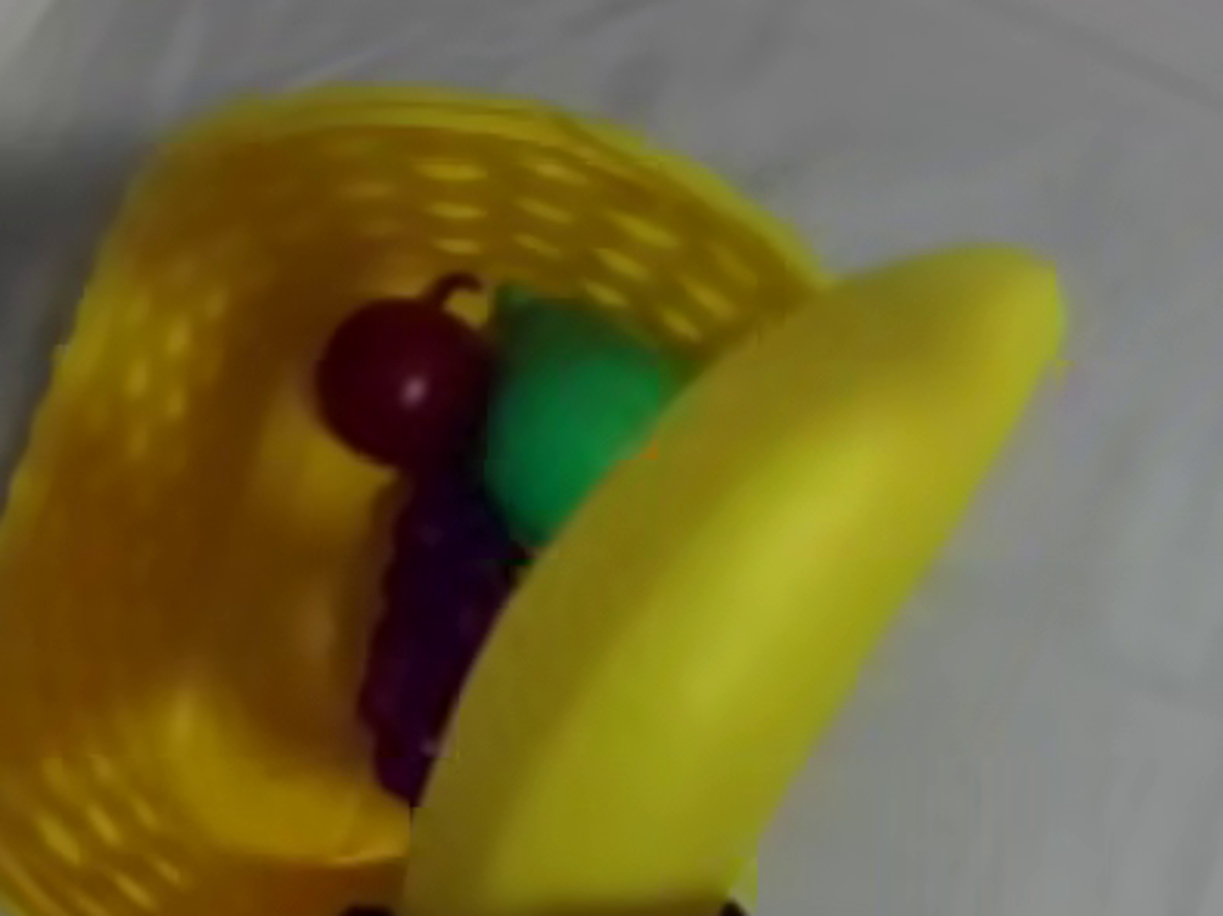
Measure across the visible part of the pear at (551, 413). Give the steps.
Actual size ~ 5.7 cm
Edge pixels: (499, 504), (606, 318)
Size in pixels = sqrt((606 - 499)**2 + (504 - 318)**2) = 215 px
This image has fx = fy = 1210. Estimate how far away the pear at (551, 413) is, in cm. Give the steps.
Distance from the camera = focal length * actual size / size in pixels = 1210 * 5.7 / 215 = 32.1 cm
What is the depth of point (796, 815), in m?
0.378
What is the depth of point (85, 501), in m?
0.286
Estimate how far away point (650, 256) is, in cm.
29.6
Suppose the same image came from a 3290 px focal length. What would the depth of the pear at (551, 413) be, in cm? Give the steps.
Distance from the camera = focal length * actual size / size in pixels = 3290 * 5.7 / 215 = 87.2 cm
